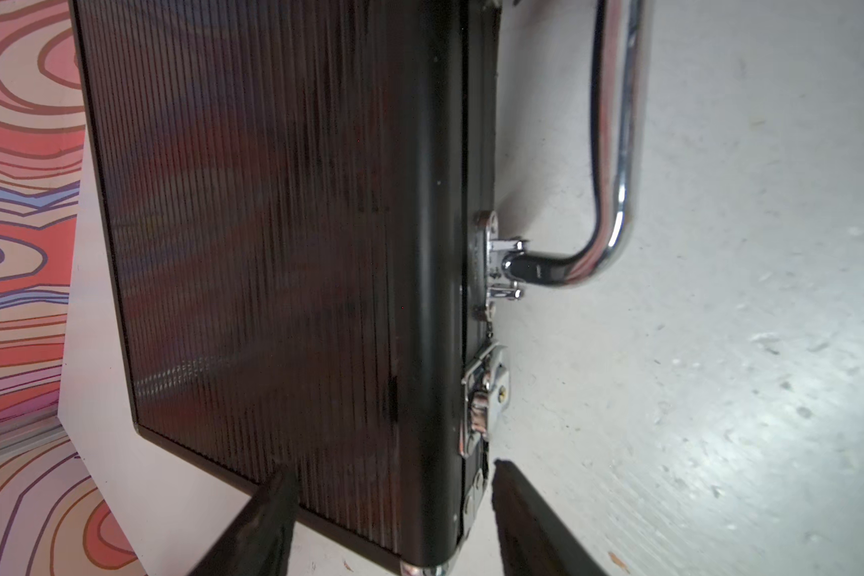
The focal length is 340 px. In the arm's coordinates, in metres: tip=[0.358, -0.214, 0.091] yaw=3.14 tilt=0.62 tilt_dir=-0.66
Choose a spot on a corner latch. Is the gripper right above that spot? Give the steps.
Corner latch: pixel (481, 402)
Going straight down, the gripper lands at: (400, 470)
Gap right in the image ≈ 0.020 m
Gap up in the image ≈ 0.019 m
Image right, in the arm's axes = (cos(yaw), sin(yaw)) = (cos(3.14), sin(3.14)) = (-1.000, 0.002)
Image up, in the arm's axes = (-sin(yaw), cos(yaw)) = (-0.002, -1.000)
Move = gap right * image right + gap up * image up = 0.020 * (-1.000, 0.002) + 0.019 * (-0.002, -1.000) = (-0.020, -0.019) m
Target = tip + move = (0.358, -0.214) + (-0.020, -0.019) = (0.338, -0.233) m
Distance to move = sqrt((-0.020)^2 + (-0.019)^2) = 0.028 m
Lined up (within 0.02 m)? 0.028 >= 0.02, so no
